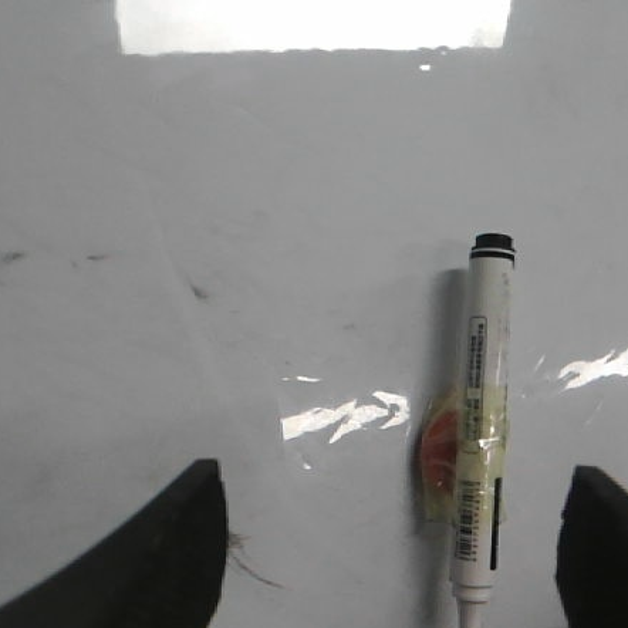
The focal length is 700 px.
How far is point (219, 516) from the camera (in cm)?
10.4
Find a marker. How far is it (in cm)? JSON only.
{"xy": [486, 326], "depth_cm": 23.1}
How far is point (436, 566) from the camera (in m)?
0.239
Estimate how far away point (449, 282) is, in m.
0.247
